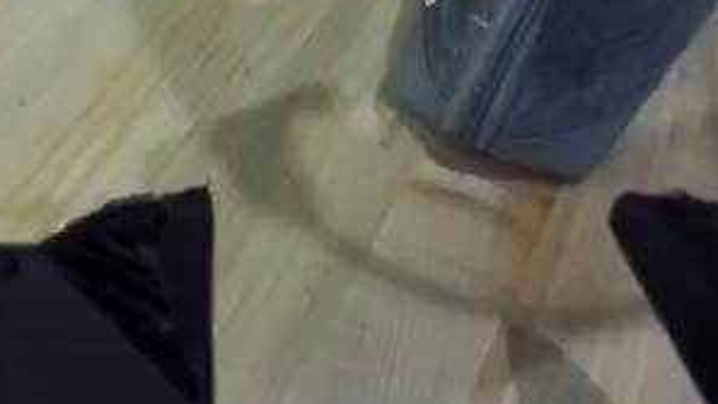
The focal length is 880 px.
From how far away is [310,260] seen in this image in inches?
11.15

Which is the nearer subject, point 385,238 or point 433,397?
point 433,397

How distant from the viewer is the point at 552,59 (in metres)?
0.278

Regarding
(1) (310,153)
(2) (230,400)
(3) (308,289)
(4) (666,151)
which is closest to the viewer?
(2) (230,400)

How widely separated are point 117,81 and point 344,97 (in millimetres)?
83

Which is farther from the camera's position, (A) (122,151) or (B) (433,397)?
(A) (122,151)

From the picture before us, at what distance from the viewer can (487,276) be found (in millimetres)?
291

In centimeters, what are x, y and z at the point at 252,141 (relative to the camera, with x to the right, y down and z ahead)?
(-3.7, -2.1, 30.6)

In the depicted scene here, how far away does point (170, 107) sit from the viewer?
308 millimetres

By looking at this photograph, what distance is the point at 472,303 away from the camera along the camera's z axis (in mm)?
284

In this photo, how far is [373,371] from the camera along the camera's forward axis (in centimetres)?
26.6

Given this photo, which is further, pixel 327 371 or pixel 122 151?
pixel 122 151

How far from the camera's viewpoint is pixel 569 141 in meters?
0.298

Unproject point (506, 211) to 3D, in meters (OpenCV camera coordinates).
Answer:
(0.048, 0.003, 0.305)

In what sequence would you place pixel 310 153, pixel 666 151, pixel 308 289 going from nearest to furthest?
pixel 308 289 → pixel 310 153 → pixel 666 151

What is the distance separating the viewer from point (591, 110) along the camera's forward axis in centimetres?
29.7

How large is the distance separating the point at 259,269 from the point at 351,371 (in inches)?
1.66

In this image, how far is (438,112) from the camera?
0.298 metres

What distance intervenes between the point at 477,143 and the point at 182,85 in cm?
10.6

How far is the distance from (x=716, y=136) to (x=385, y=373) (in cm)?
15.7

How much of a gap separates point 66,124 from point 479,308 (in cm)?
15.1

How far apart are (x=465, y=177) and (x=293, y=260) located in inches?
2.72

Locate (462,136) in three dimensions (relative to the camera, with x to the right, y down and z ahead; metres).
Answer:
(0.033, -0.022, 0.296)
